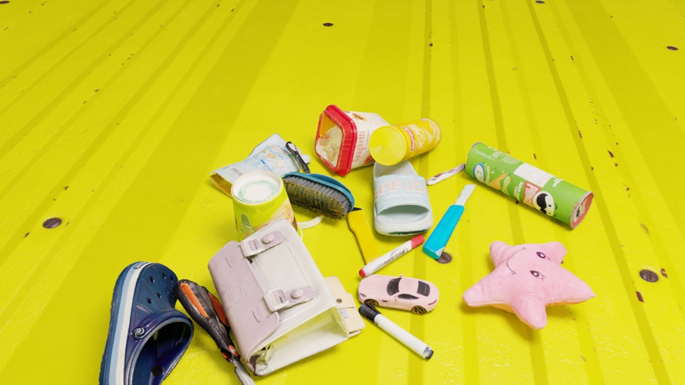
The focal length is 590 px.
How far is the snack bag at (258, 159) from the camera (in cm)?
113.6
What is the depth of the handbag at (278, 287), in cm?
82.7
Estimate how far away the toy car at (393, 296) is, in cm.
89.1
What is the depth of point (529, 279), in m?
0.85
